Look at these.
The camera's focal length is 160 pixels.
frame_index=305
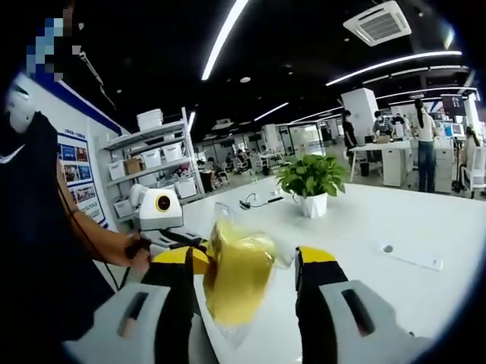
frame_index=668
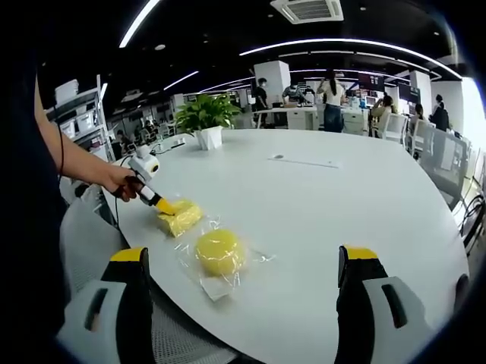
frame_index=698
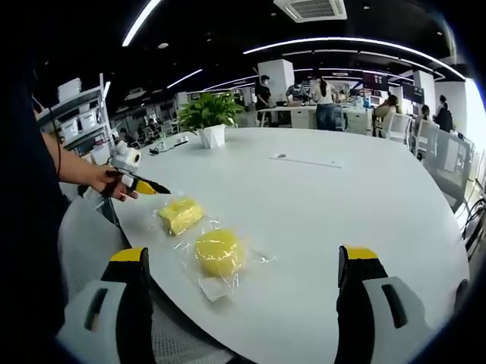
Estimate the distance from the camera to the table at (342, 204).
32.7 centimetres.
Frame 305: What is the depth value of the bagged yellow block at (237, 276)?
9.2 centimetres.
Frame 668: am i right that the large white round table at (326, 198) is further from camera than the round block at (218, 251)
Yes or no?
Yes.
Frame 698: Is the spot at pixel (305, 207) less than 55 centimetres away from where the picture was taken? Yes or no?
Yes.
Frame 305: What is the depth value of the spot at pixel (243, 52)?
207.4 centimetres.
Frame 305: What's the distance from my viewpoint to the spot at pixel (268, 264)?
9.0 centimetres.
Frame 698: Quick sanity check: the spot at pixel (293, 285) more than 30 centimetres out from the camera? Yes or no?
No.
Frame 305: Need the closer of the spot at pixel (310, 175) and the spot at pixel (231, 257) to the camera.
The spot at pixel (231, 257).
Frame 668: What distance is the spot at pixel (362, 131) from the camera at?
228.8 centimetres.
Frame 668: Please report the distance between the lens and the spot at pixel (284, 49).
352.2 centimetres.
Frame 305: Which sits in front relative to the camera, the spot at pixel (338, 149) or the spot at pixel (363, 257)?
The spot at pixel (363, 257).
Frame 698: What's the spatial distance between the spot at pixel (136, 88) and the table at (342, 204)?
649.7 centimetres.
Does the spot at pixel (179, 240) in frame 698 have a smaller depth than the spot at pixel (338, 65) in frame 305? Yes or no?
Yes.
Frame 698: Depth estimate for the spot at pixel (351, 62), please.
354.5 centimetres.
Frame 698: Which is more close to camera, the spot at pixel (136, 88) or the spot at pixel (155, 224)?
The spot at pixel (155, 224).
